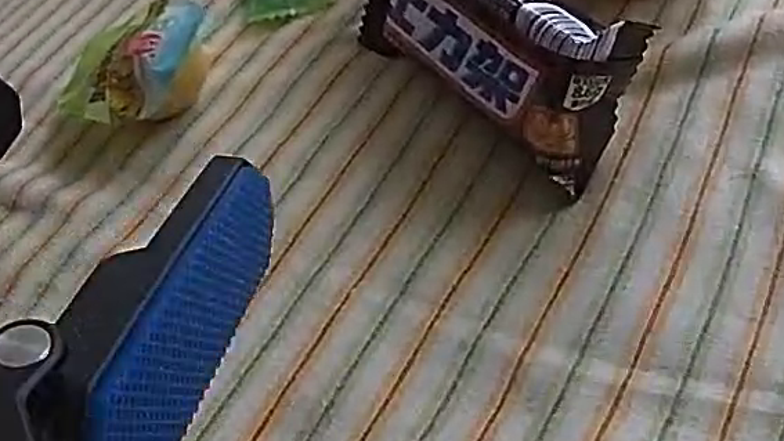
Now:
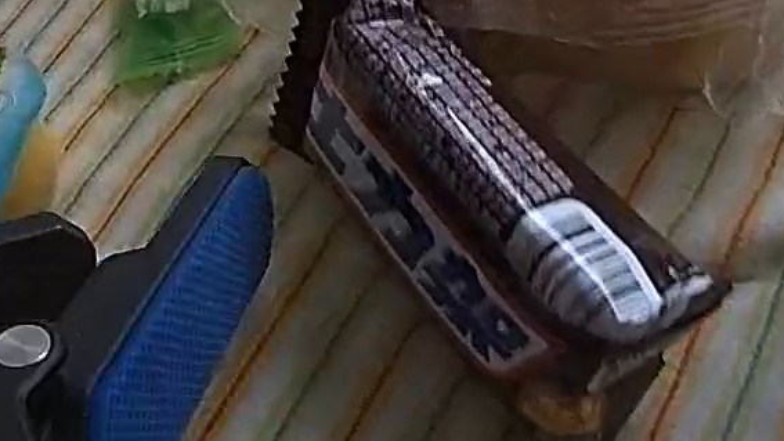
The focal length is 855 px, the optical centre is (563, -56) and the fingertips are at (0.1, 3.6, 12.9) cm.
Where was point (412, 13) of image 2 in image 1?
out of view
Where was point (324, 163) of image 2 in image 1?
[399, 35]
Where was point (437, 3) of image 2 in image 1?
out of view
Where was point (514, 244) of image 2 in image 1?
[517, 19]
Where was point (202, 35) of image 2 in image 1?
out of view
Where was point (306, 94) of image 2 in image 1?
out of view
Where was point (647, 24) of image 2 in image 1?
out of view
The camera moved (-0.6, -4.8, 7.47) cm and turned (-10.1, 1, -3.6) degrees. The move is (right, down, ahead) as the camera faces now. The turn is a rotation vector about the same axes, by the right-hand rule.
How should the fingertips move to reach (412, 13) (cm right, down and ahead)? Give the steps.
In image 1: out of view, so can't triangulate
Depth by eye ≈ 11.7 cm
Right of the camera = (x − centre x) × depth / focal length = (412 − 563) × 11.7 / 855 = -2.1 cm
Down from the camera = (y − centre y) × depth / focal length = (13 − (-56)) × 11.7 / 855 = 0.9 cm
Offset = (right, down, depth) − fingertips = (-2.1, 0.9, 11.7) − (0.1, 3.6, 12.9) = (-2.2, -2.7, -1.2) cm
Between the fingers? no
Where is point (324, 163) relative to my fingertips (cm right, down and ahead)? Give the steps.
In image 1: (399, 35)
Lens distortion: significant, but it mostly cancels in the depth
With the camera's turn undone = (399, 35) rotated by (10.1, -1, 3.6) degrees = (383, -127)
Disparity in y = -127 − 163 = -290 px
Pixels from centre = -127 − (-56) = -71 px
Depth = (focal length × move down − pixels from centre × move ahead) / disparity = (855 × (-4.8) − (-71) × 7.47) / (-290) = (-4104 − (-530.37)) / (-290) = -3573.63 / (-290) = 12.3 cm
Right of the camera ≈ -3.6 cm
Down from the camera ≈ 3.3 cm
Offset = (right, down, depth) − fingertips = (-3.6, 3.3, 12.3) − (0.1, 3.6, 12.9) = (-3.7, -0.3, -0.6) cm
Between the fingers? maybe
